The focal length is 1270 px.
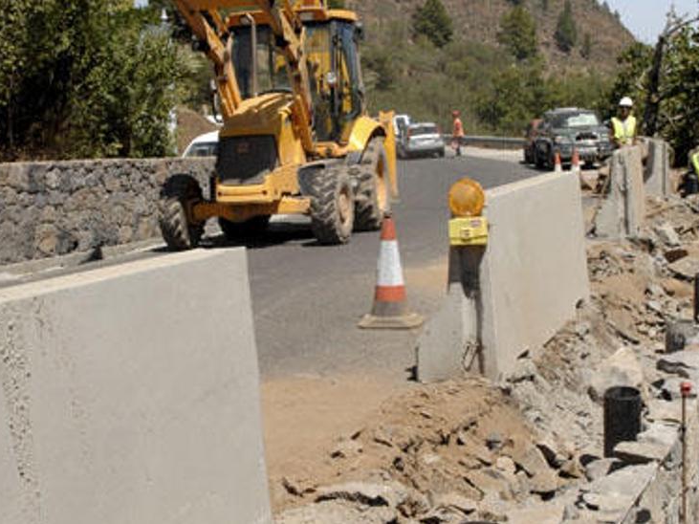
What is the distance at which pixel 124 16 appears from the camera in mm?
20480

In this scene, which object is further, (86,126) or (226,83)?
(86,126)

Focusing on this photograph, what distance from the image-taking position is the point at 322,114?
672 inches

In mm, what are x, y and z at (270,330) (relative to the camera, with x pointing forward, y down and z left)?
(10468, 563, 653)

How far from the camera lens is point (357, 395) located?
818 centimetres

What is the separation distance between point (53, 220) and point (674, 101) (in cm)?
1750

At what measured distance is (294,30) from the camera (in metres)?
15.7

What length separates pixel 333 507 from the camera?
5941 mm

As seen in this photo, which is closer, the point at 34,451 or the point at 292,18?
the point at 34,451

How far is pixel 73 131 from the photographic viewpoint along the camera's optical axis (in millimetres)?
20063

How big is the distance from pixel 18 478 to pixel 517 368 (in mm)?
5485

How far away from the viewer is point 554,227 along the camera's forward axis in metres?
10.4

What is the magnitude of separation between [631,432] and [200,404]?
2.63 meters

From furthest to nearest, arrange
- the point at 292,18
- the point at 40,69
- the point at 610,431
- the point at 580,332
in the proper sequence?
the point at 40,69 → the point at 292,18 → the point at 580,332 → the point at 610,431

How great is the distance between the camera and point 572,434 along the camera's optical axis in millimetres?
8484

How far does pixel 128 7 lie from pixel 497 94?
49.4 metres

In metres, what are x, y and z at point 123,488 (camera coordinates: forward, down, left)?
(4.31, 0.77, 0.77)

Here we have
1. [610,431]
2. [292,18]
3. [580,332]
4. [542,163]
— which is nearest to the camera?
[610,431]

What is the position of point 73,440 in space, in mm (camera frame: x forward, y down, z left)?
(4046, 569, 881)

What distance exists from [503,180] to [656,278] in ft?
44.9

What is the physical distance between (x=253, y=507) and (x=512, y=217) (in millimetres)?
4230

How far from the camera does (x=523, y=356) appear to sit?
9.06m

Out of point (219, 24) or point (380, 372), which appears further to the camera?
point (219, 24)
